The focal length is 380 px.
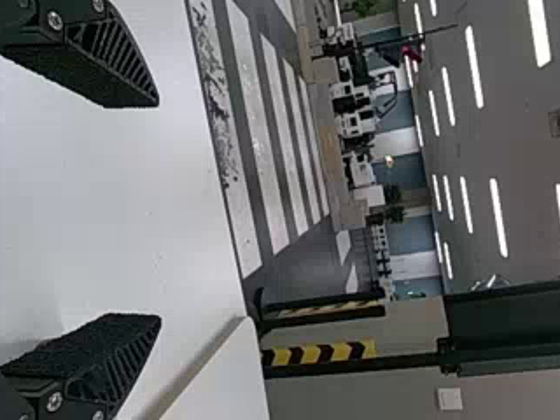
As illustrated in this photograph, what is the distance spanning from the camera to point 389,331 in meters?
2.353

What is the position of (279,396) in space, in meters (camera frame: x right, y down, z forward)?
(-0.004, 1.176, 2.394)

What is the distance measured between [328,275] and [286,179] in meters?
1.979

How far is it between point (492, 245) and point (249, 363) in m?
6.947

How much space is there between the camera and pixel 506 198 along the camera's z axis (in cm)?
538.7

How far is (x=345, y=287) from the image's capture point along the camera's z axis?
6.876 meters

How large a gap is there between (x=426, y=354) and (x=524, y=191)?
4132 millimetres

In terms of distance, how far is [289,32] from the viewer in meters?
5.665

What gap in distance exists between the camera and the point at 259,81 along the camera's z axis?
371.3 centimetres

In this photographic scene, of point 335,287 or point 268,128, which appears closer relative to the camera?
point 268,128

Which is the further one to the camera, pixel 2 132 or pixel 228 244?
pixel 228 244

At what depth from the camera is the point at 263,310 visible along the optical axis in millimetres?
2753

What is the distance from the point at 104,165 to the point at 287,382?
229.4cm

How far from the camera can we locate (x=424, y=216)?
447.23 inches

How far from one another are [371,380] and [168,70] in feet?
7.183

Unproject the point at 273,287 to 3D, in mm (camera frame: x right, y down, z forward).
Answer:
(-47, 640, 3131)

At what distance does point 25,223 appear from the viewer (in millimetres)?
305

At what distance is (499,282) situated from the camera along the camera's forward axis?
5.397ft

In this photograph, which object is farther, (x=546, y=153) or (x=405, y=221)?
(x=405, y=221)

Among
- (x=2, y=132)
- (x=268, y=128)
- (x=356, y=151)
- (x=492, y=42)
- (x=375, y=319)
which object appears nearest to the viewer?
(x=2, y=132)

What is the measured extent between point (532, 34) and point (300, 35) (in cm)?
363.2

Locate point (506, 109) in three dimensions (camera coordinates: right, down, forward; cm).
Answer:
(292.5, -130.1, 473.6)

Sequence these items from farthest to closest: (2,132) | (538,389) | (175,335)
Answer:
(538,389) > (175,335) > (2,132)
